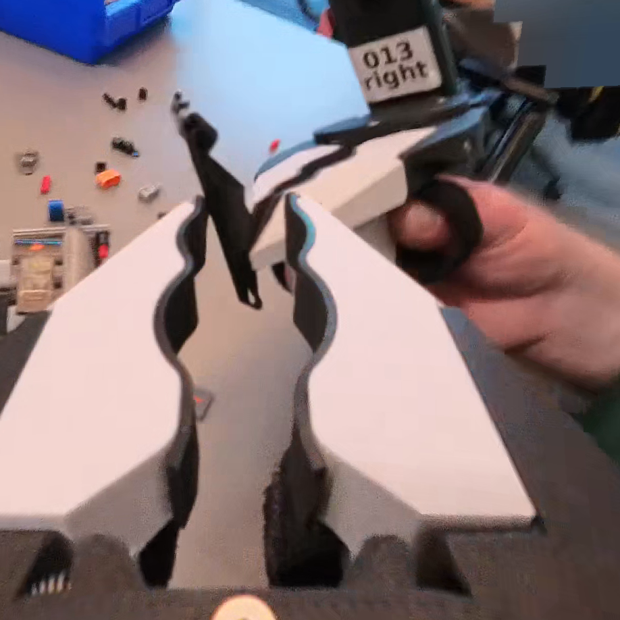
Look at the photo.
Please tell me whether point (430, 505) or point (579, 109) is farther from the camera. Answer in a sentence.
I think point (579, 109).
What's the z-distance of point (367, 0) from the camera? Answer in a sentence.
The camera is 23.8 cm from point (367, 0).
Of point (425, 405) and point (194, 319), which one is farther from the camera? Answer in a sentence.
Point (194, 319) lies farther out.
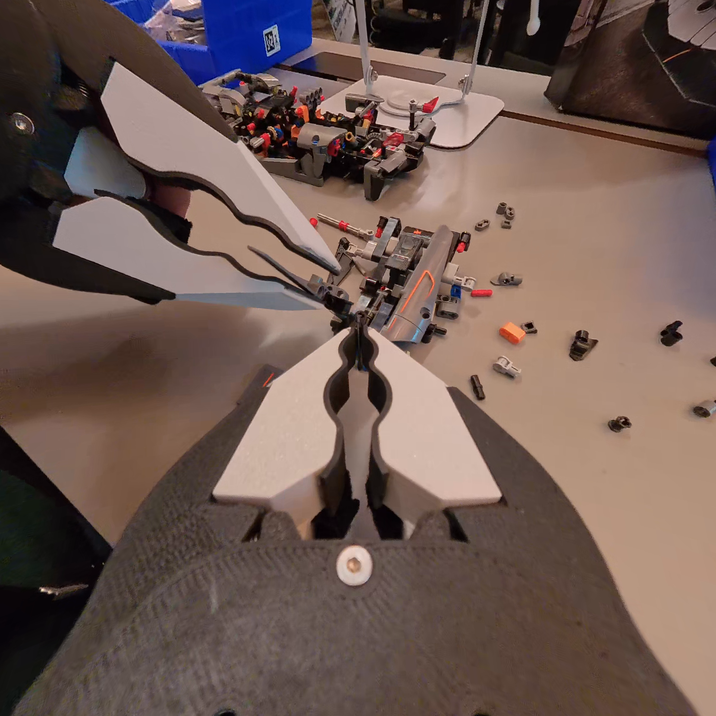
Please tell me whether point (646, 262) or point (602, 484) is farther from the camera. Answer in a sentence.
I think point (646, 262).
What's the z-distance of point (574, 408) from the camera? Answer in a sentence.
The camera is 18.2 cm from point (574, 408).
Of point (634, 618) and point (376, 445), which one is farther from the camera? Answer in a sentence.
Point (634, 618) lies farther out.
